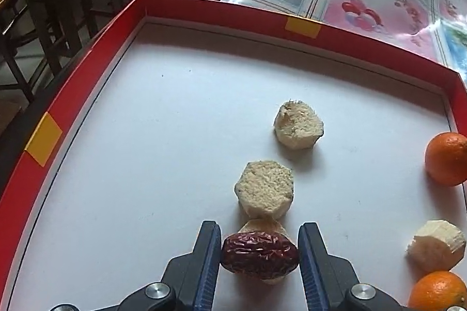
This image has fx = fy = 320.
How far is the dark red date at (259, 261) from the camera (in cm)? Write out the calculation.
Physical size ≈ 1.8 cm
Edges: (259, 231), (259, 278)
Size in pixels = 278 - 231 = 47 px
Distance = focal length × physical size / size in pixels = 320 × 1.8 / 47 = 12.3 cm
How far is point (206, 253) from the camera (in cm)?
9.9
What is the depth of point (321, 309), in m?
0.077
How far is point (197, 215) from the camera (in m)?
0.155
